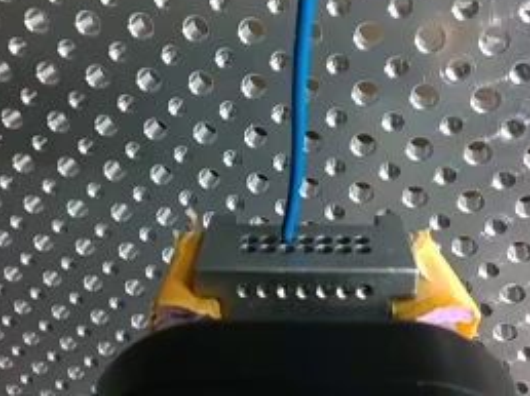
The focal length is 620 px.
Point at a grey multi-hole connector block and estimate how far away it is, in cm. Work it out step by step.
Position in the image: (333, 275)
Edges: (196, 267), (415, 267)
Size in the image = 415 − 196 = 219 px
Actual size ≈ 4.0 cm
Depth = focal length × actual size ÷ size in the image = 620 × 4.0 ÷ 219 = 11.3 cm
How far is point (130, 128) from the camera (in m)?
0.239
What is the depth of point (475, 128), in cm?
21.3
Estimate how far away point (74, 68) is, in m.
0.231
